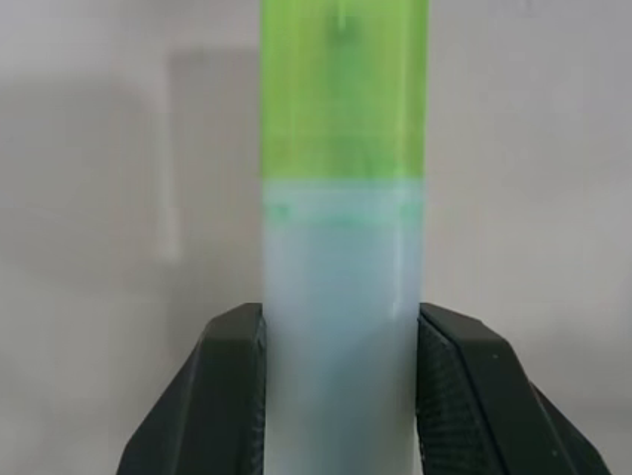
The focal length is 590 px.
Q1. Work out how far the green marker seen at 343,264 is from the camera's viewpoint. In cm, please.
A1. 8.6 cm

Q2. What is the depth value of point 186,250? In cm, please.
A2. 13.7 cm

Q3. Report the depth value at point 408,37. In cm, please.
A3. 8.7 cm

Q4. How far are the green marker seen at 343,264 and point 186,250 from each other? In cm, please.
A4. 6.1 cm

